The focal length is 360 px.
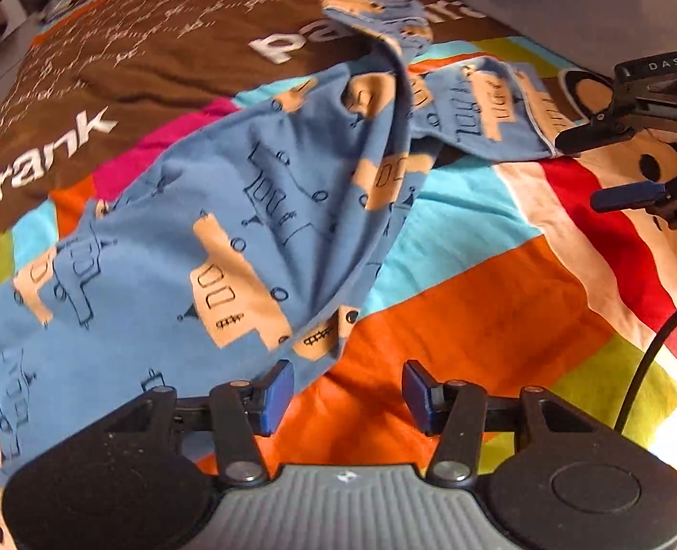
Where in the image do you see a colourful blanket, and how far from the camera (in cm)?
(478, 313), 19.1 cm

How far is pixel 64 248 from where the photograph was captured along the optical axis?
199mm

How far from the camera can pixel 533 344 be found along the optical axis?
18.1 cm

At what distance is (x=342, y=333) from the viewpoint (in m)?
0.182

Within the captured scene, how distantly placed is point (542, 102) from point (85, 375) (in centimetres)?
40.2

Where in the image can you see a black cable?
(654, 347)

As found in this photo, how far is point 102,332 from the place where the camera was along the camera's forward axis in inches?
7.20

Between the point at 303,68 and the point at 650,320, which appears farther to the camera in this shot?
the point at 303,68

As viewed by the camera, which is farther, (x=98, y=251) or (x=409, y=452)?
(x=98, y=251)

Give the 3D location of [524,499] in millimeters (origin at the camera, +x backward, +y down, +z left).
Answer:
(-46, 38, -32)

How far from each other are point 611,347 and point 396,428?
5.84 inches

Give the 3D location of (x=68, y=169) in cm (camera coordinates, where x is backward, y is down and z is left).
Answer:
(-26.7, -10.7, 27.0)

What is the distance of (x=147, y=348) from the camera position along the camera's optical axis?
0.592 feet

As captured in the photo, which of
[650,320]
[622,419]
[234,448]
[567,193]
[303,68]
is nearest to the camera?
[234,448]

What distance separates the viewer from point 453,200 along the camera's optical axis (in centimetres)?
22.1

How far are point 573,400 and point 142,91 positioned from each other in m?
0.461

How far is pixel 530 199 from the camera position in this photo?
0.221 metres

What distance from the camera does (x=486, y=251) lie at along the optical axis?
0.206 meters

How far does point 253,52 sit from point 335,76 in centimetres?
13.7
